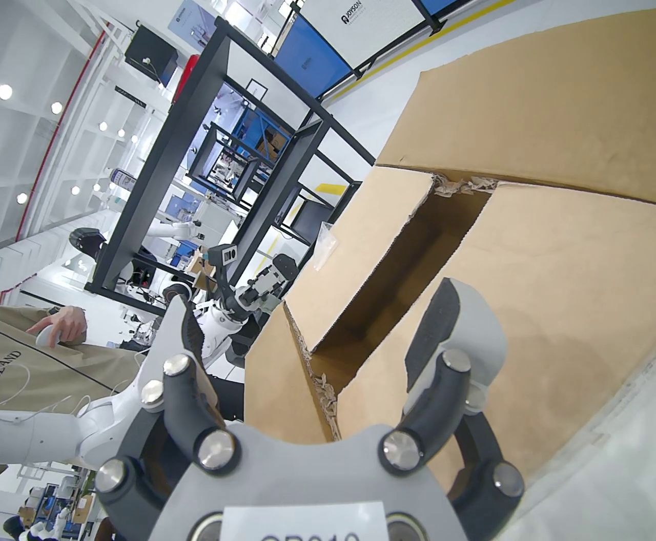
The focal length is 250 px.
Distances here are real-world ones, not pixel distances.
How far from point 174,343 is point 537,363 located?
0.160 meters

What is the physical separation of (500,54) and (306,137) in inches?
28.77

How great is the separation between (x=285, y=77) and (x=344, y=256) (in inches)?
24.58

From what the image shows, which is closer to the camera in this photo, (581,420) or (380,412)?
(581,420)

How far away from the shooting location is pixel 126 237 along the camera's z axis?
0.679 m

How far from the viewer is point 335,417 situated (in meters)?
0.215

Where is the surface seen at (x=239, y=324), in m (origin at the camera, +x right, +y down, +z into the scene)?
(-0.154, 0.098, 0.507)

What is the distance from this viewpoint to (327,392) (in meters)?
0.239

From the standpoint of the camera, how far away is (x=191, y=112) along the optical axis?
2.191 ft

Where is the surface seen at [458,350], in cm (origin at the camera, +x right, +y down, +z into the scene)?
(4.3, 2.2, 7.3)

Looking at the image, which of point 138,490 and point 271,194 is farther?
point 271,194

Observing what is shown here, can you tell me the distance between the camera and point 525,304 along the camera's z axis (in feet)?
0.413

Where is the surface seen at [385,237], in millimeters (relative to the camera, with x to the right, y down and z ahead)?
(70, -38, 250)

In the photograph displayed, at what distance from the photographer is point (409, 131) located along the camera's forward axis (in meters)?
0.282

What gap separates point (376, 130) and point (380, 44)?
4.171 feet

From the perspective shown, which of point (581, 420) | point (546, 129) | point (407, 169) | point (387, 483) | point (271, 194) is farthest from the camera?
point (271, 194)

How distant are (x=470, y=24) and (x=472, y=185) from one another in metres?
2.420

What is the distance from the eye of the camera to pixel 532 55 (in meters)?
0.171

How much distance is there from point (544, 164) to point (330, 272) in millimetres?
220

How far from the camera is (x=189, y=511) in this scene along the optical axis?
0.056 m

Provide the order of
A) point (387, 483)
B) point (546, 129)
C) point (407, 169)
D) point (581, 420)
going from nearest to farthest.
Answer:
1. point (387, 483)
2. point (581, 420)
3. point (546, 129)
4. point (407, 169)

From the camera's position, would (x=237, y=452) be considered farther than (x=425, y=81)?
No

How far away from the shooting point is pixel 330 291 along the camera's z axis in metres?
0.294
